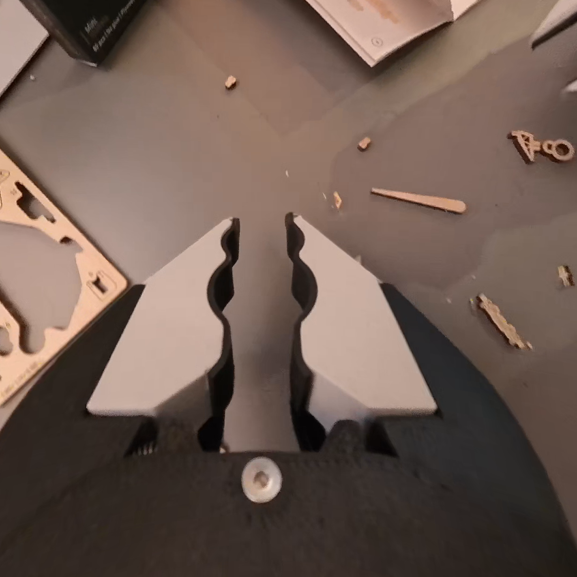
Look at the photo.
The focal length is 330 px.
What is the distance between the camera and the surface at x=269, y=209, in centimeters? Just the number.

18.3

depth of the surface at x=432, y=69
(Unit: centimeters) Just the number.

19.7

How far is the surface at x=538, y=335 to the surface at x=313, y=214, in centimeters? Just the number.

13.7

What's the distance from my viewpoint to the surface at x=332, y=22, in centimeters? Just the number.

16.6

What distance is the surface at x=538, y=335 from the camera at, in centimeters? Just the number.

19.1

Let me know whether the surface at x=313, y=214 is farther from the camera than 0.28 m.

No.

